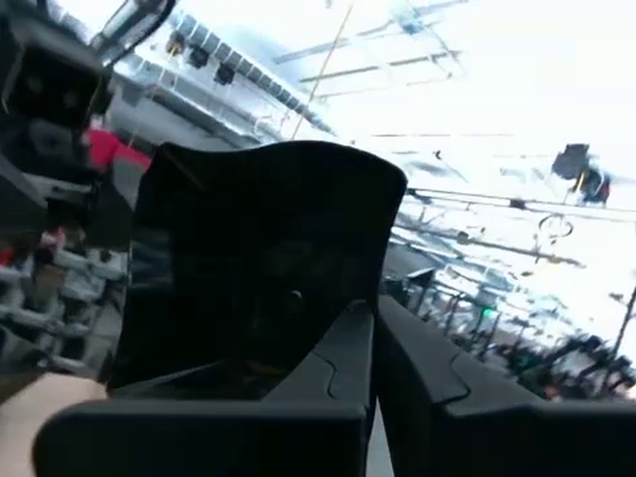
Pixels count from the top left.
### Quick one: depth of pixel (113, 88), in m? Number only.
0.268

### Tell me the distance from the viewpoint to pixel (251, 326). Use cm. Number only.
12.7

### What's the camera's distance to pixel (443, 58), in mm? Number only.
3213

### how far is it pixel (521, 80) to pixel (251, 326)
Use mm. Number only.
3545

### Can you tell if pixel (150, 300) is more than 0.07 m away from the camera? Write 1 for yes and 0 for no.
1

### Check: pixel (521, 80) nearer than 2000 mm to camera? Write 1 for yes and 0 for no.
0

